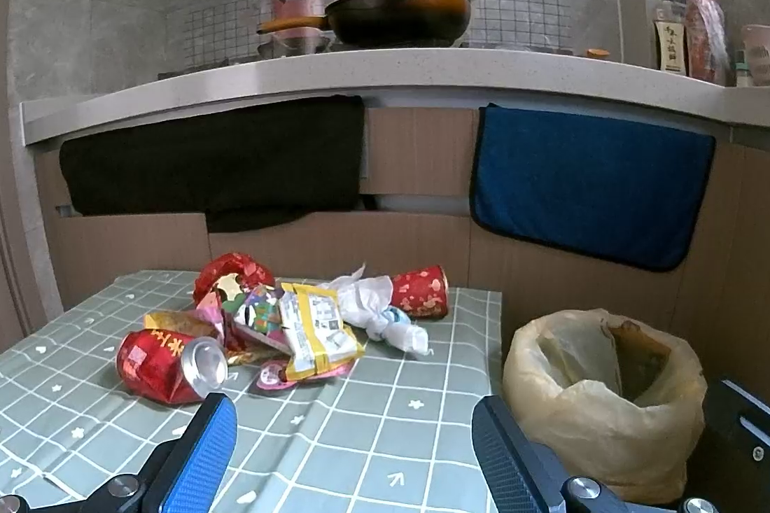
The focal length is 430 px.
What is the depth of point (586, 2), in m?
0.83
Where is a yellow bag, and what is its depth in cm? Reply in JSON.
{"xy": [603, 393], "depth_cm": 31.8}
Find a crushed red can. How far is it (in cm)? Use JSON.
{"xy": [169, 367], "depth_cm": 36.9}
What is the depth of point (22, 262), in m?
0.77
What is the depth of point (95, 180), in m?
0.73
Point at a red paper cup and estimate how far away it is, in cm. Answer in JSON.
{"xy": [421, 292], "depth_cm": 51.9}
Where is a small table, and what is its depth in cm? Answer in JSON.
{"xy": [323, 484], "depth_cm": 28.8}
